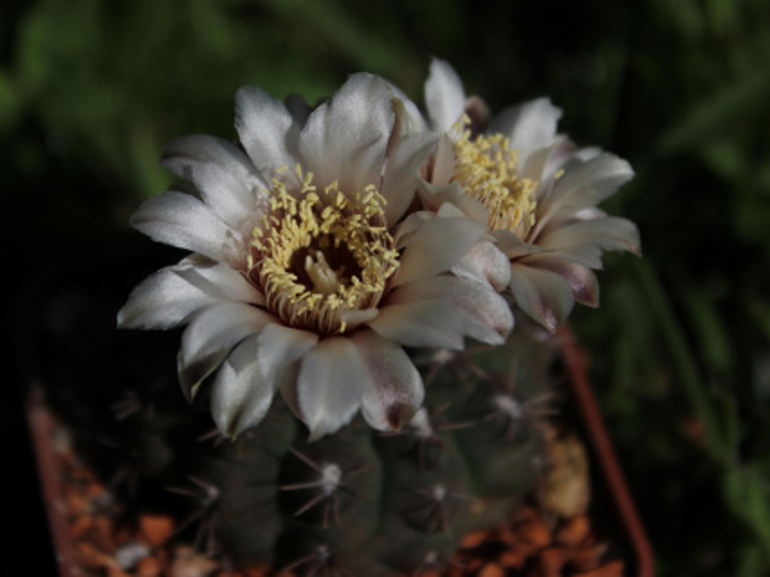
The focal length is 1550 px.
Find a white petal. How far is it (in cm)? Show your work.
Location: (183, 294)
Endpoints: (119, 311), (246, 280)
Size in the image = √((246 − 119)² + (311 − 280)²) = 131 px
Physical size ≈ 1.6 cm
Depth = focal length × physical size / size in the image = 1550 × 1.6 / 131 = 18.9 cm
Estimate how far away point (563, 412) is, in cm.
25.7
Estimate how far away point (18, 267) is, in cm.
31.2
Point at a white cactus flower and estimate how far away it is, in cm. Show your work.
Location: (314, 265)
Endpoints: (166, 164), (498, 341)
Size in the image = √((498 − 166)² + (341 − 164)²) = 376 px
Physical size ≈ 4.8 cm
Depth = focal length × physical size / size in the image = 1550 × 4.8 / 376 = 19.8 cm
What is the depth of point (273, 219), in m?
0.209
